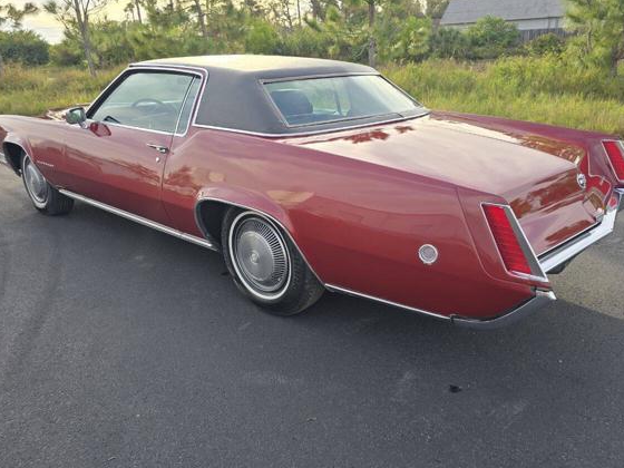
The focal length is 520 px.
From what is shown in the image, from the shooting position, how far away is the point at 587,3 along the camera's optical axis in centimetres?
1114

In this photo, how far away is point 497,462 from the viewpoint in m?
1.91

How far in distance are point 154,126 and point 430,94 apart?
9.01 m

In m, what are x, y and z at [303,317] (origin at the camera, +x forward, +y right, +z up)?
(2.96, -0.05, -0.47)

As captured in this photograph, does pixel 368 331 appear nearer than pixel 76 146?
Yes

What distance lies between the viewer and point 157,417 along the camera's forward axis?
221 cm

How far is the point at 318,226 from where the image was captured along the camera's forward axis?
2.43 meters

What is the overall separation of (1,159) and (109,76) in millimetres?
13754

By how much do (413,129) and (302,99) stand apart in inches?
27.2

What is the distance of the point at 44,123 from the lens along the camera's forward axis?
4383 millimetres

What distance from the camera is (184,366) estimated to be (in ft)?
8.41

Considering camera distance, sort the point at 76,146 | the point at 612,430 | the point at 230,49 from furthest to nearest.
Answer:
the point at 230,49 → the point at 76,146 → the point at 612,430

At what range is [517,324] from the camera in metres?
2.83

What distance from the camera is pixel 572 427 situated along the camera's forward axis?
2.08 m

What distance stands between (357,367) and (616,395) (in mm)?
1126

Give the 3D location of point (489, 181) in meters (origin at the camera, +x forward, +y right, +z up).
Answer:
(2.21, 0.75, 0.22)

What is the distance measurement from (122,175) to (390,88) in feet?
6.47

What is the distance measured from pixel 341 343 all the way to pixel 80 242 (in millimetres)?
2536

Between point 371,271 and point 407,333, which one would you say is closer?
point 371,271

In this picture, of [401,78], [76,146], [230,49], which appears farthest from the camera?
[230,49]

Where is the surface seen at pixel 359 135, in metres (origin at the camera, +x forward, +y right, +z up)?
(2.88, 0.26, 0.54)

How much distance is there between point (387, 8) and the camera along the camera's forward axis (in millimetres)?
12696

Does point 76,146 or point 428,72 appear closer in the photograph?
point 76,146
